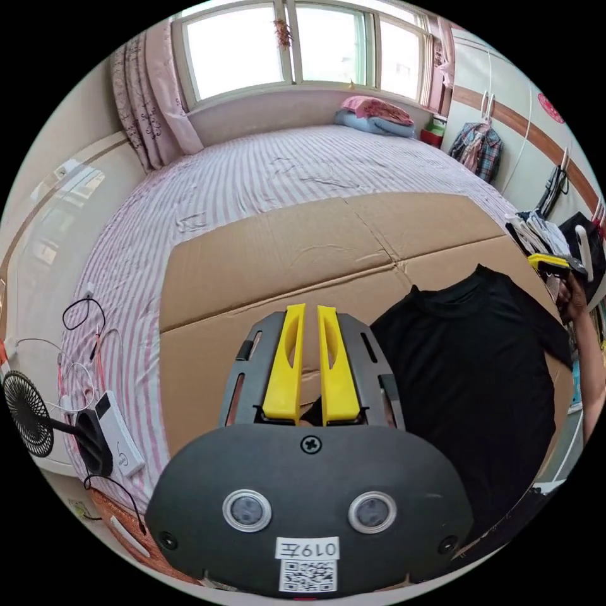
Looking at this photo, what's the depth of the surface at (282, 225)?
453 mm

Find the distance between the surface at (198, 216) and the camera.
560 mm

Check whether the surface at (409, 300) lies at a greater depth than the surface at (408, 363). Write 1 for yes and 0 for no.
1

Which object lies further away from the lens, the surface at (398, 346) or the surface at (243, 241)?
The surface at (243, 241)

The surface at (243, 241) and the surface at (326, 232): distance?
219 mm

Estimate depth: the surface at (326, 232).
430 mm

